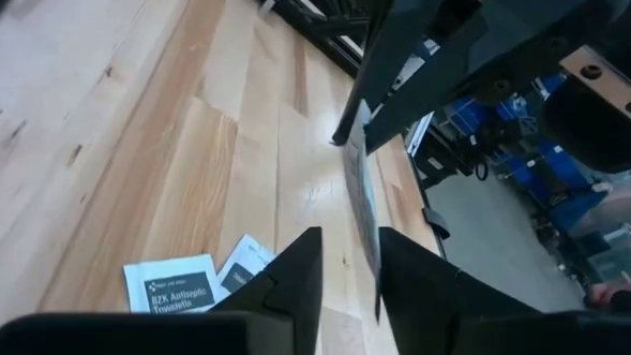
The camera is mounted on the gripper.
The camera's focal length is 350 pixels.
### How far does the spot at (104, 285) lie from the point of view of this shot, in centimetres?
Close to 16.6cm.

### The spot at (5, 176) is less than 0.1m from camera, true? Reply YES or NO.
NO

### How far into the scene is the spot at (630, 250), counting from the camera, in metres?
The depth is 3.758m.

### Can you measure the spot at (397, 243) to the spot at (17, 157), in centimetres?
~18.9cm

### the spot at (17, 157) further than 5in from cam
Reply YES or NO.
YES

